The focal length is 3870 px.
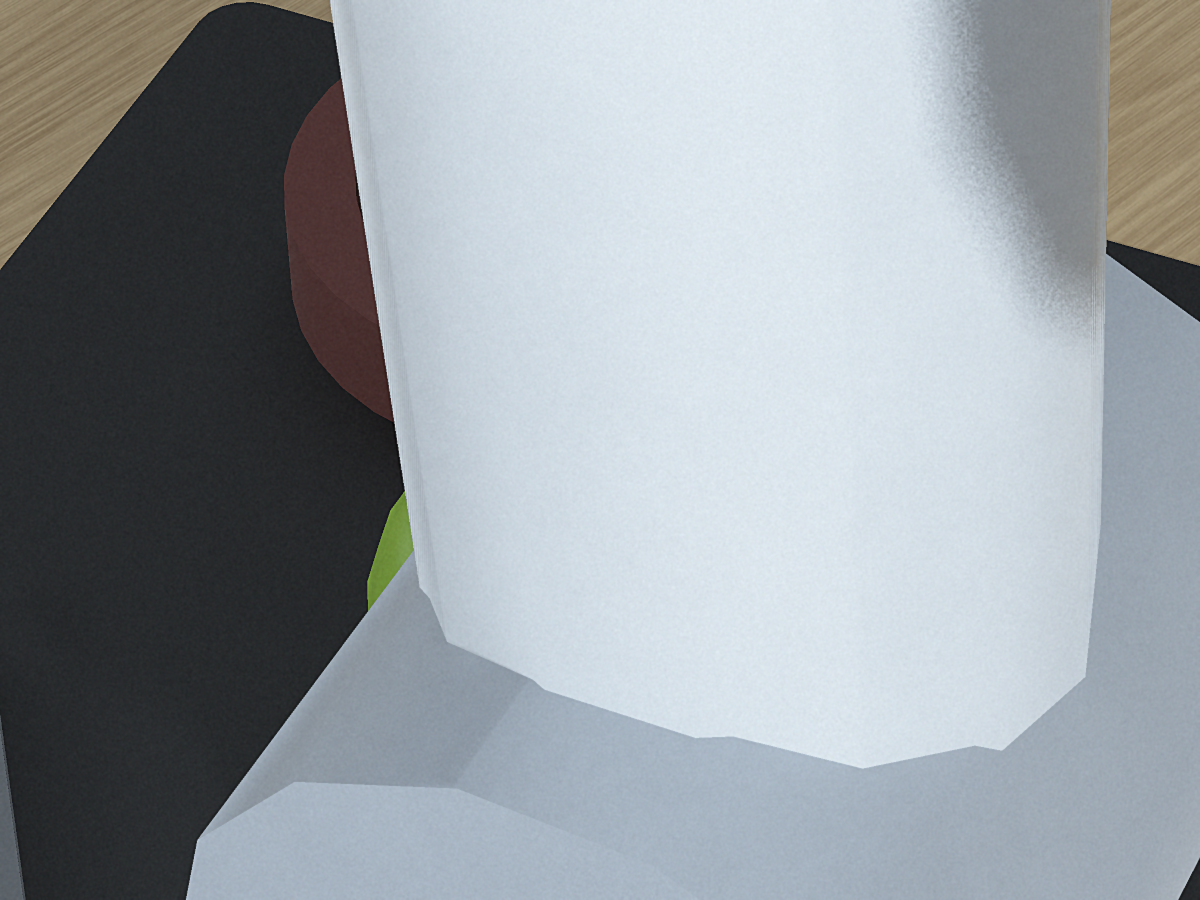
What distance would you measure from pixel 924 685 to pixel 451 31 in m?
0.100

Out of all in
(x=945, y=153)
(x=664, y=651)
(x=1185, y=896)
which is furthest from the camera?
(x=1185, y=896)

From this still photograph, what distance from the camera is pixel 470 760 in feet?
1.389

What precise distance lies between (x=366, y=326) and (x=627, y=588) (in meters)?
0.305

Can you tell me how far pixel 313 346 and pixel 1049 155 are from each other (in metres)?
0.361

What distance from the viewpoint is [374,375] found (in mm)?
719

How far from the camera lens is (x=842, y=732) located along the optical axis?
425mm

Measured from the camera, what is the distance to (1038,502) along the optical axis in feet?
1.382

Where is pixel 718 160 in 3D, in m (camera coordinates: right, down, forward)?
(0.011, -0.028, 0.369)

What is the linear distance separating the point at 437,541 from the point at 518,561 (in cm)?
1.7

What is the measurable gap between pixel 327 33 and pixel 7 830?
22.7cm

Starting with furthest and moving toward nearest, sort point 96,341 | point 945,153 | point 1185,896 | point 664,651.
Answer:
1. point 96,341
2. point 1185,896
3. point 664,651
4. point 945,153

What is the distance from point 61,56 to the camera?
801mm

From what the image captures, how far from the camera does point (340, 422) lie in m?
0.725

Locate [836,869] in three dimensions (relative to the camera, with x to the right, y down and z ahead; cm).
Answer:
(2.6, 4.6, 42.1)

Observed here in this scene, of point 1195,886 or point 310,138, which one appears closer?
point 1195,886

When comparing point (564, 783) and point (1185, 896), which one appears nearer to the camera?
point (564, 783)

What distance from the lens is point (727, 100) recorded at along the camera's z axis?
1.194 ft

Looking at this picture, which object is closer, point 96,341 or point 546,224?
point 546,224

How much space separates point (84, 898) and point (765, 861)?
0.253m

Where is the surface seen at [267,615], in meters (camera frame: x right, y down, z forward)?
(-0.059, 0.030, 0.691)

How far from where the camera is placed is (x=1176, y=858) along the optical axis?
0.470m

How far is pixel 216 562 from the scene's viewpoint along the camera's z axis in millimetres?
700
